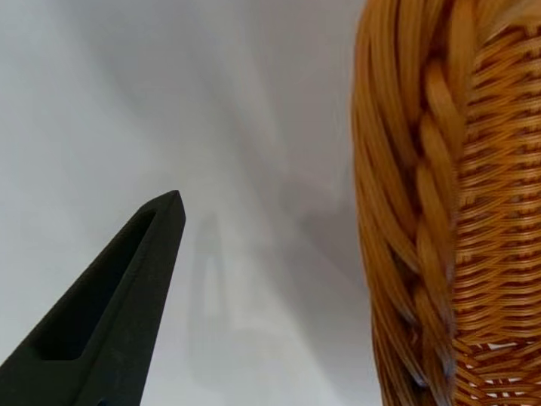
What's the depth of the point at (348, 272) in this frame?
about 19 cm

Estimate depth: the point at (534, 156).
about 16 cm

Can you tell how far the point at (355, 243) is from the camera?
about 18 cm

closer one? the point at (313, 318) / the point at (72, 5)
the point at (72, 5)

